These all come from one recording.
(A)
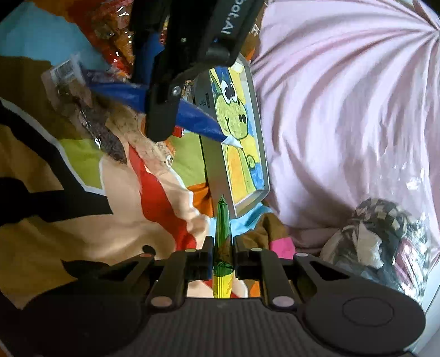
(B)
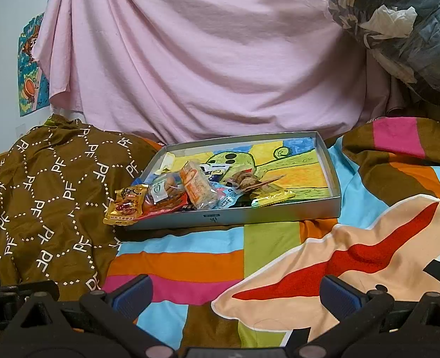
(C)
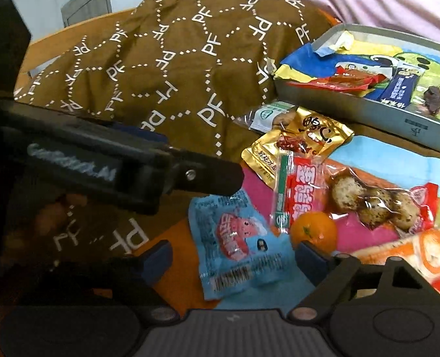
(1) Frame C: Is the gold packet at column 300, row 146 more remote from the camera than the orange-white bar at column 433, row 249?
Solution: yes
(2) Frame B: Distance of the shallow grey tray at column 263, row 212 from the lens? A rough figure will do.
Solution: around 35 cm
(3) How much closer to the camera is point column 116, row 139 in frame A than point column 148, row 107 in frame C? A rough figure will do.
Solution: 11 cm
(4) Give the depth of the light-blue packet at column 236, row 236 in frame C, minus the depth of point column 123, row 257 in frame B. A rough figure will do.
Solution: -18 cm
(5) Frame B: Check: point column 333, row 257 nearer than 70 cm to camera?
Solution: yes
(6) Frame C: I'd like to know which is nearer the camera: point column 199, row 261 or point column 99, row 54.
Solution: point column 199, row 261
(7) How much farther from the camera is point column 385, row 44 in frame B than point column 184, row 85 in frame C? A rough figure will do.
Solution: 12 cm
